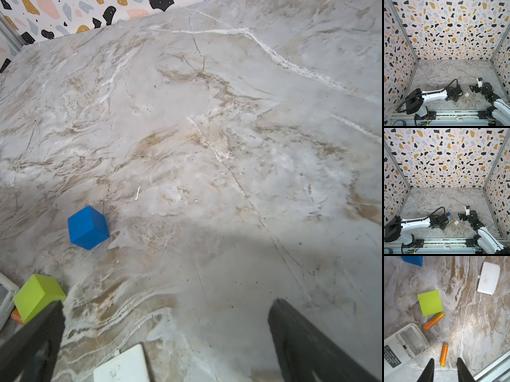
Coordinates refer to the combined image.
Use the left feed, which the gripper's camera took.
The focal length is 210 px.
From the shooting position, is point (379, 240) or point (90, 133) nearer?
point (379, 240)

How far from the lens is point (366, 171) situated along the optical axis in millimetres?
204

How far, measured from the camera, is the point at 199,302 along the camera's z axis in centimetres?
18.7

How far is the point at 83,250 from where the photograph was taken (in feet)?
0.78

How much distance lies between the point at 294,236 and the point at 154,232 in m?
0.13

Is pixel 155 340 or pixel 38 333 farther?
pixel 155 340

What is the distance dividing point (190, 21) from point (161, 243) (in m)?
0.39

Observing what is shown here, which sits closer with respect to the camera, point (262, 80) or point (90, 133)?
point (262, 80)

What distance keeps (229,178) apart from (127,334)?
0.17 m

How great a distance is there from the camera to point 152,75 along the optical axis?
35.7 centimetres

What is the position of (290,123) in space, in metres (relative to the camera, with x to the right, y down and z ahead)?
(0.106, -0.068, 0.245)

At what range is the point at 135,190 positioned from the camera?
0.26m

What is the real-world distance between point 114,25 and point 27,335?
0.61m

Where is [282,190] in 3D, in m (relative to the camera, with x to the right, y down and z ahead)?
(0.085, -0.001, 0.214)

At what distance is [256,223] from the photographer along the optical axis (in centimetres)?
20.5

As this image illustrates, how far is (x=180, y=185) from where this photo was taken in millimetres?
245

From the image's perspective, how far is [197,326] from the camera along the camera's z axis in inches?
7.07
